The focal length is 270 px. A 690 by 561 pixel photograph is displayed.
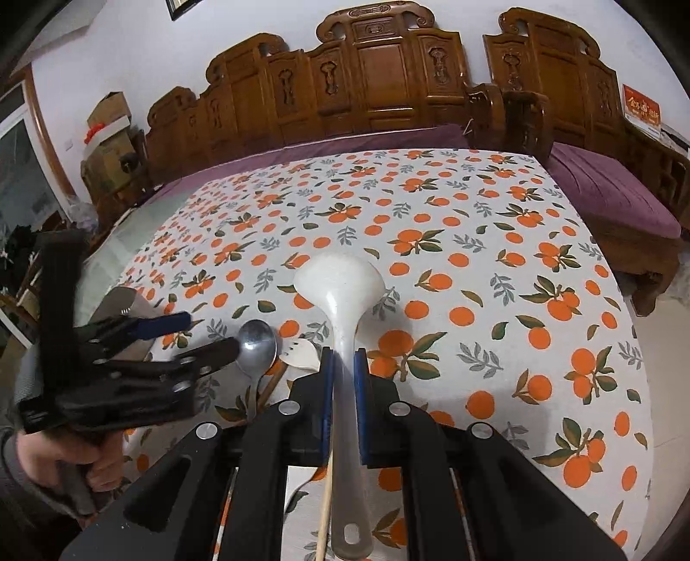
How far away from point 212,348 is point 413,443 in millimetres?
143

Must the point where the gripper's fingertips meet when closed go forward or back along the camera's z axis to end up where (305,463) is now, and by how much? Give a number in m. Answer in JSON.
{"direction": "back", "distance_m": 0.064}

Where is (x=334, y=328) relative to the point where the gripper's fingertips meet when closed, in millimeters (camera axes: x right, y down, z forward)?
(-6, -18, 3)

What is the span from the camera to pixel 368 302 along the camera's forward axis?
0.458 feet

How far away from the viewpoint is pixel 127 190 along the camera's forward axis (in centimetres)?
133.0

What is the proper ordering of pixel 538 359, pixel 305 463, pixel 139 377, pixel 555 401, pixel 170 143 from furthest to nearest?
pixel 170 143, pixel 538 359, pixel 555 401, pixel 139 377, pixel 305 463

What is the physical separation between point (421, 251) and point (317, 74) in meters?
1.158

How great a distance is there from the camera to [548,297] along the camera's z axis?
0.191 meters

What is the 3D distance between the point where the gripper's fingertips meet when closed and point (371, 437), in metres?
0.059

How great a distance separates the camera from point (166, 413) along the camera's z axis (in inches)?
4.27

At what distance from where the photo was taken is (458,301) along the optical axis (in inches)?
8.49

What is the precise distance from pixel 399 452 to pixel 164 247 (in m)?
0.547

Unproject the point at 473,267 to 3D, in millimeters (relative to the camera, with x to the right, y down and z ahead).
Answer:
(127, -23, 237)

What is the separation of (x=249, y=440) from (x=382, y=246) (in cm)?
25.1

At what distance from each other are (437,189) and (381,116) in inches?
33.35

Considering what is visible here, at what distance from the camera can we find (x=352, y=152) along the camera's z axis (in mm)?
856

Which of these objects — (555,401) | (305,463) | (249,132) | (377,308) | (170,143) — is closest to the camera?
(305,463)

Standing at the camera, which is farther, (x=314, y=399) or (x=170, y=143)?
(x=170, y=143)

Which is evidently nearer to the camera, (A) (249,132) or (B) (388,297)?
(B) (388,297)

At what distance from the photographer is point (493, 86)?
394 millimetres

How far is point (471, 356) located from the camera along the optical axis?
17.9cm

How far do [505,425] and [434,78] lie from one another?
3.884 feet

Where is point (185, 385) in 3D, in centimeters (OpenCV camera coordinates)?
(-8.3, 4.9, 11.5)

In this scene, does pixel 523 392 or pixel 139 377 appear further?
pixel 523 392

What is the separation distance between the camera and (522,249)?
0.237 m

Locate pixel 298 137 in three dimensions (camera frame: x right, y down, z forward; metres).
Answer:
(-0.217, -0.743, 1.114)

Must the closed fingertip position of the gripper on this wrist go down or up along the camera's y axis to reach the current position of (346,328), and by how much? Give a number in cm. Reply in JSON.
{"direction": "up", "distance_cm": 1.8}
